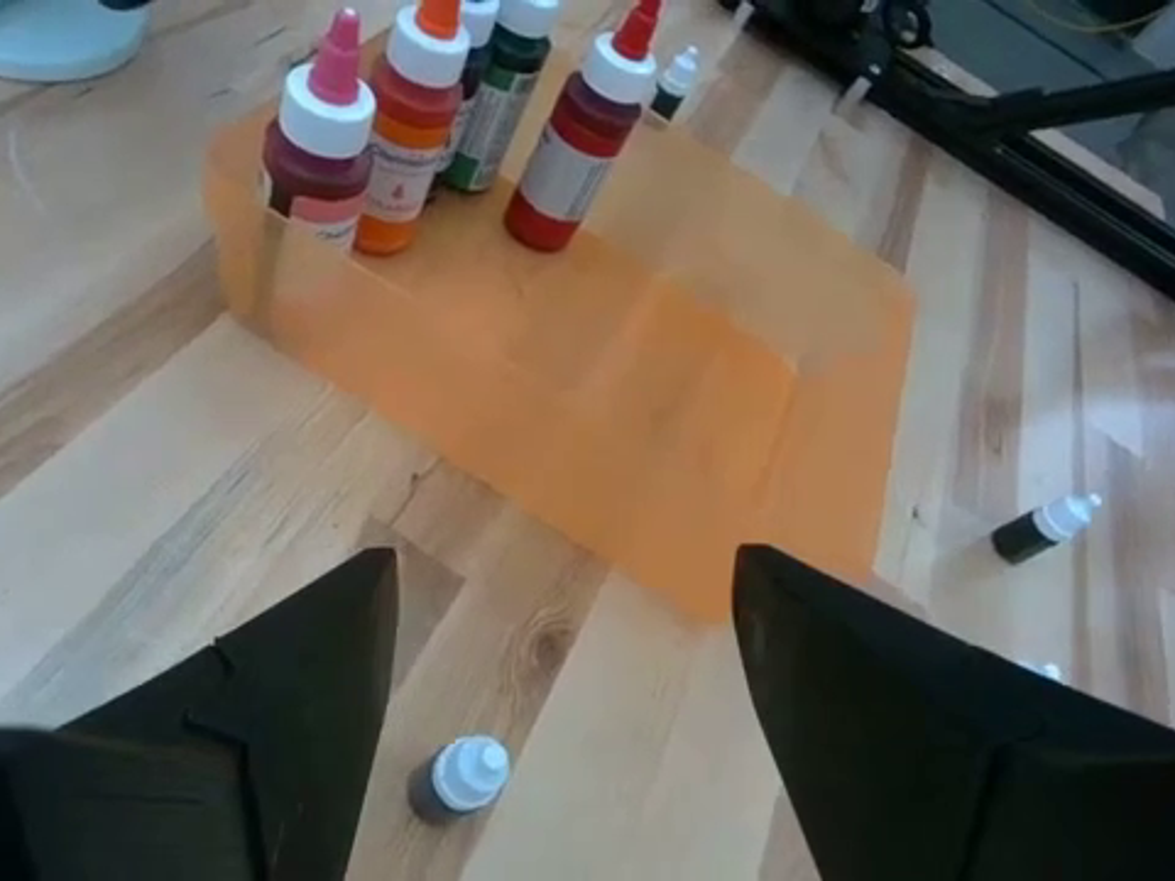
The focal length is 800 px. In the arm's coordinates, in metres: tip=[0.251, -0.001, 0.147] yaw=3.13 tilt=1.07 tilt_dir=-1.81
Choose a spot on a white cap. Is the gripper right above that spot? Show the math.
White cap: pixel (471, 769)
Spot straight below the gripper: (328, 829)
Offset right in the picture ~ 0.027 m
Offset up in the picture ~ 0.008 m
Picture right, in the arm's axes = (cos(yaw), sin(yaw)) = (cos(3.13), sin(3.13)) = (-1.000, 0.012)
Picture up, in the arm's axes = (-sin(yaw), cos(yaw)) = (-0.012, -1.000)
Move = offset right * picture right + offset up * picture up = 0.027 * (-1.000, 0.012) + 0.008 * (-0.012, -1.000) = (-0.027, -0.008) m
New position = tip + move = (0.251, -0.001) + (-0.027, -0.008) = (0.224, -0.009) m
Length of the move = sqrt((-0.027)**2 + (-0.008)**2) = 0.028 m
Lined up (within 0.02 m)? 0.028 >= 0.02, so no
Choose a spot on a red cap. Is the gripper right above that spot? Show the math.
Red cap: pixel (637, 50)
Spot straight below the gripper: (328, 829)
Offset right in the picture ~ 0.056 m
Offset up in the picture ~ 0.257 m
Picture right, in the arm's axes = (cos(yaw), sin(yaw)) = (cos(3.13), sin(3.13)) = (-1.000, 0.012)
Picture up, in the arm's axes = (-sin(yaw), cos(yaw)) = (-0.012, -1.000)
Move = offset right * picture right + offset up * picture up = 0.056 * (-1.000, 0.012) + 0.257 * (-0.012, -1.000) = (-0.059, -0.256) m
New position = tip + move = (0.251, -0.001) + (-0.059, -0.256) = (0.192, -0.257) m
Length of the move = sqrt((-0.059)**2 + (-0.256)**2) = 0.263 m
Lined up (within 0.02 m)? 0.263 >= 0.02, so no
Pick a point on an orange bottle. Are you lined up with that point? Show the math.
Orange bottle: pixel (414, 81)
Spot straight below the gripper: (328, 829)
Offset right in the picture ~ -0.023 m, after correcting for the viewing angle (in raw pixels, the point is right of the landing spot)
Offset up in the picture ~ 0.217 m
Picture right, in the arm's axes = (cos(yaw), sin(yaw)) = (cos(3.13), sin(3.13)) = (-1.000, 0.012)
Picture up, in the arm's axes = (-sin(yaw), cos(yaw)) = (-0.012, -1.000)
Move = offset right * picture right + offset up * picture up = -0.023 * (-1.000, 0.012) + 0.217 * (-0.012, -1.000) = (0.020, -0.217) m
New position = tip + move = (0.251, -0.001) + (0.020, -0.217) = (0.271, -0.218) m
Length of the move = sqrt(0.020**2 + (-0.217)**2) = 0.218 m
Lined up (within 0.02 m)? 0.218 >= 0.02, so no
